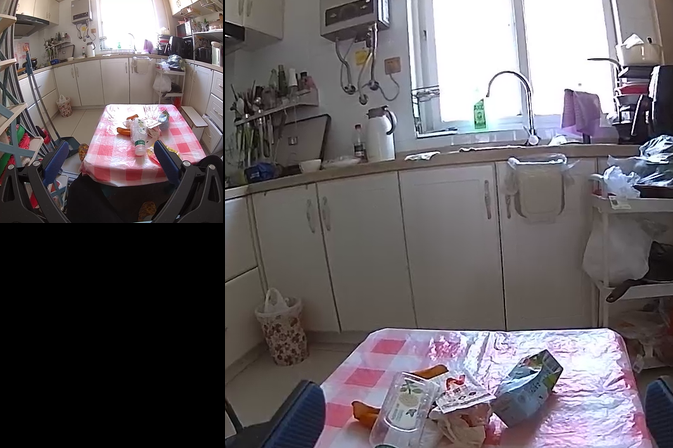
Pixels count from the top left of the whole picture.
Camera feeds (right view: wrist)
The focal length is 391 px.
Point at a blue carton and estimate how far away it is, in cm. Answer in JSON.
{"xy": [527, 386], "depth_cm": 49.9}
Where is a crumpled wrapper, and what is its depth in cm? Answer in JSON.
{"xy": [462, 415], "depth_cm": 47.1}
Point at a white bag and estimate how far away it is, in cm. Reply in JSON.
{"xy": [279, 307], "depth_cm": 150.5}
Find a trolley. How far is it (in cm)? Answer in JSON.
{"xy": [658, 289], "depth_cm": 117.2}
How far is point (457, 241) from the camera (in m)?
1.495
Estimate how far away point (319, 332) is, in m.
1.698
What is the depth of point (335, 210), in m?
1.518
